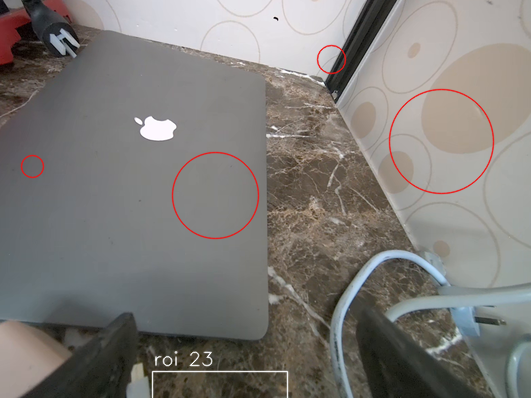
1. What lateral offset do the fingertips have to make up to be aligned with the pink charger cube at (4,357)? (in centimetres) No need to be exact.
10 cm to the left
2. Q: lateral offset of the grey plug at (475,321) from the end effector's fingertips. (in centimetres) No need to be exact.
22 cm to the right
